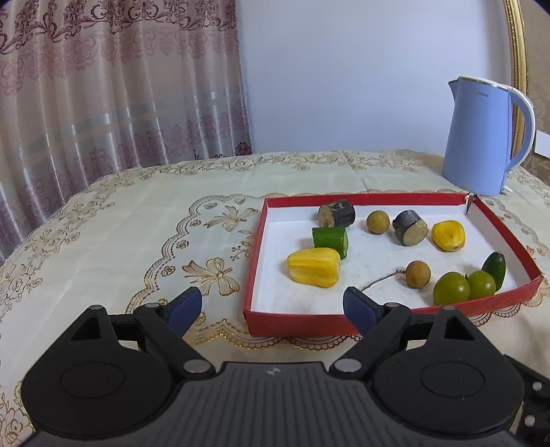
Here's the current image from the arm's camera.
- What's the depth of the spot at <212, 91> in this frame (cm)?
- Its depth is about 108.3 cm.
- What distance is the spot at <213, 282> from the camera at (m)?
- It's roughly 0.257 m from the lens.
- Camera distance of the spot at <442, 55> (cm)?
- Maybe 70.3 cm.
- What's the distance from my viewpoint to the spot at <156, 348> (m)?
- 0.068 m or so.
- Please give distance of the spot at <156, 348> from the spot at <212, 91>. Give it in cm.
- 125.3 cm
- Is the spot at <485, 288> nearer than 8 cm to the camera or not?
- No.
